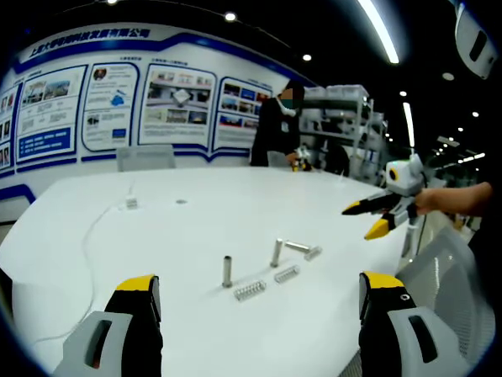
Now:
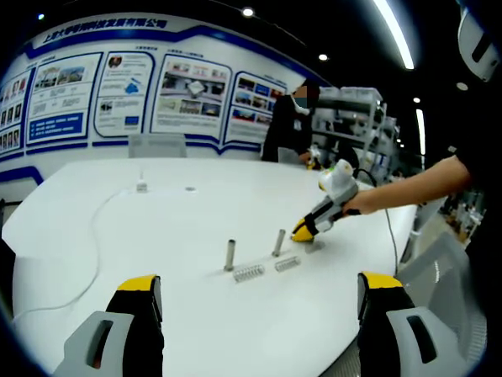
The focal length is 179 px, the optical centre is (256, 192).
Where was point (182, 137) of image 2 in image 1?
[169, 147]
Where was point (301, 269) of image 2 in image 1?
[301, 279]
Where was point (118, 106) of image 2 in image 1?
[104, 119]
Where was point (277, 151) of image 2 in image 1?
[267, 156]
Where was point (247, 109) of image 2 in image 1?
[234, 115]
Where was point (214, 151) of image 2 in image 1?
[203, 159]
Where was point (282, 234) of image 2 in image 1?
[278, 243]
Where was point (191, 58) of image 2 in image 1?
[175, 66]
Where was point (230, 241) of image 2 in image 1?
[226, 258]
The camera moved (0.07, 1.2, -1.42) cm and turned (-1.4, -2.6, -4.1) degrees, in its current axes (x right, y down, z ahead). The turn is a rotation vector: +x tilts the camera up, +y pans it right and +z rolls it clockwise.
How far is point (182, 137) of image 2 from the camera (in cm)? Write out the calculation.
Match in image 1: (169, 147)
Lens distortion: too large to triangulate
Depth: about 114.8 cm
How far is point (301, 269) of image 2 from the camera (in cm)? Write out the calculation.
Match in image 1: (301, 279)
Lens distortion: too large to triangulate
Depth: about 30.3 cm
